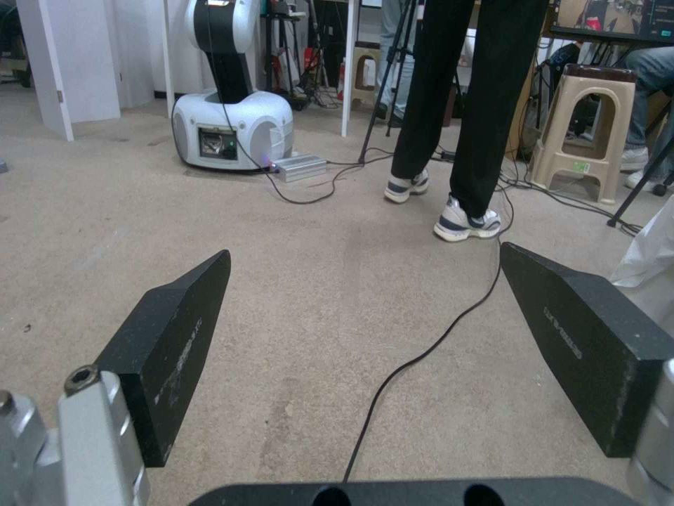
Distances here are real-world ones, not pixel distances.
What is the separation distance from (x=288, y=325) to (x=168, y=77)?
73.76 inches

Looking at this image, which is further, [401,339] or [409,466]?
[401,339]

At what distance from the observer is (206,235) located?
41.07 inches

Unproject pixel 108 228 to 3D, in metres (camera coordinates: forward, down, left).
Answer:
(1.033, -0.061, 0.696)

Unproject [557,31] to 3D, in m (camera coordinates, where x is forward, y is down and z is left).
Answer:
(1.627, -0.806, -1.060)

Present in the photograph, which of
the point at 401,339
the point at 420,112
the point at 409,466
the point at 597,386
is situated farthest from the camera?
the point at 420,112

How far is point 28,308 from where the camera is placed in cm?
73.5

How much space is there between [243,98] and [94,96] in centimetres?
108.5

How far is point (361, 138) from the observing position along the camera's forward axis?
2107 mm

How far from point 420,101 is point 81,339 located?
1.11m

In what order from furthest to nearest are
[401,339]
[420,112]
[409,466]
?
[420,112] → [401,339] → [409,466]

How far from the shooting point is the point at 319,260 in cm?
98.9

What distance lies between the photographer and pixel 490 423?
61.2 cm

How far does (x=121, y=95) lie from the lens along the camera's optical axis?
2.25 metres

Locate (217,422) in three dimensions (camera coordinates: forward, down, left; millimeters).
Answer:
(568, 209, 200)

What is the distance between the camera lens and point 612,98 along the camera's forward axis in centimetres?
150.0

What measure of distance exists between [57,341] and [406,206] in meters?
1.10

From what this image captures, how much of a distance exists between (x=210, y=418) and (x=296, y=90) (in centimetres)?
262.8

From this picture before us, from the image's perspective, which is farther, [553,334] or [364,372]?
[364,372]

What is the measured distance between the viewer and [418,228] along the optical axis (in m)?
1.21

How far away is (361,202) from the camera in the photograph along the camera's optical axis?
1.34 meters

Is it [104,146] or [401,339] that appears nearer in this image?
[401,339]

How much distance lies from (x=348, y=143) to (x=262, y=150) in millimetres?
670
